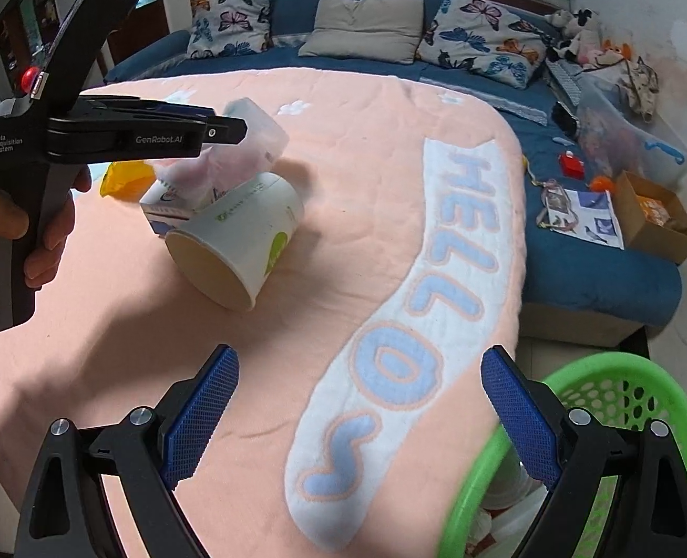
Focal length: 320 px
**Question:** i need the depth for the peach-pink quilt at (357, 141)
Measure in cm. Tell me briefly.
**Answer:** In camera coordinates, the peach-pink quilt at (357, 141) has a depth of 32.7 cm.

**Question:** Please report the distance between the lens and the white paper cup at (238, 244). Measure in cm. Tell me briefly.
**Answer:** In camera coordinates, the white paper cup at (238, 244) has a depth of 18.0 cm.

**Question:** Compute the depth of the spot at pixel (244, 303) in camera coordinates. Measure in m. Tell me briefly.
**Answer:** The spot at pixel (244, 303) sits 0.201 m from the camera.

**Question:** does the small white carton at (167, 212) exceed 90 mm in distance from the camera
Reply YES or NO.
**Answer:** YES

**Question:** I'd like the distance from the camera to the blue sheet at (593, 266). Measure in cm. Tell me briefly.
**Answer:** From the lens, the blue sheet at (593, 266) is about 58.2 cm away.

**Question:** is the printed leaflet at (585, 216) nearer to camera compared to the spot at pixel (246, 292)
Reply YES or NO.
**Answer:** NO

